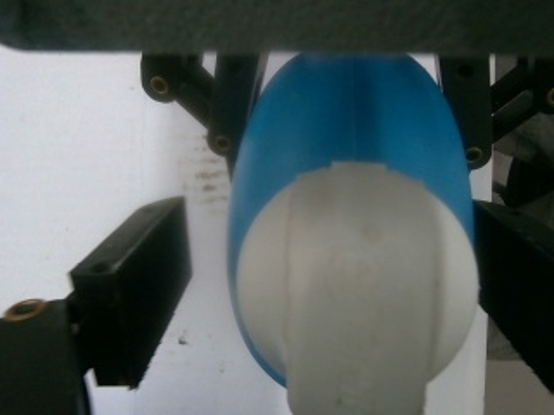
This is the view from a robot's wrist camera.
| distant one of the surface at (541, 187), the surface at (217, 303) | surface at (541, 187) |
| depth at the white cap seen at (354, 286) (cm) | 4.2 |
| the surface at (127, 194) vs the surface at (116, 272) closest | surface at (116, 272) |
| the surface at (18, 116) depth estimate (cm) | 34.5 |
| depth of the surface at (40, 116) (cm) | 34.3 |
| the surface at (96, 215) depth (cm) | 33.7 |
